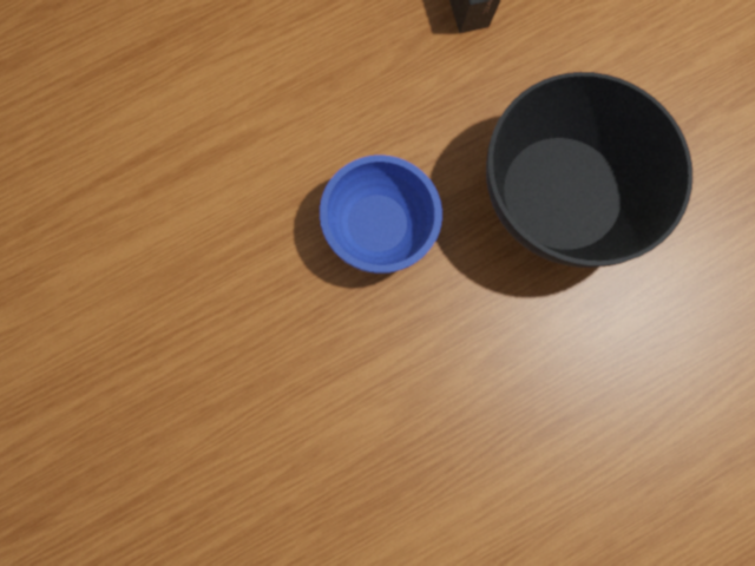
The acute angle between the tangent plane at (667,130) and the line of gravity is 7°.
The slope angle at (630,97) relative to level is 82°.
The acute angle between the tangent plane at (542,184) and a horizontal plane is 0°.
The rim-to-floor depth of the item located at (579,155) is 56 mm.
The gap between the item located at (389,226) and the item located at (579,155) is 33 mm.
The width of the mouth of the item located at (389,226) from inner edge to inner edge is 74 mm.
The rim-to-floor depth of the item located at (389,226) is 26 mm.
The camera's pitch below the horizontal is 77°.
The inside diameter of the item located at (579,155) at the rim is 128 mm.
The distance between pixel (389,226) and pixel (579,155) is 152 mm.
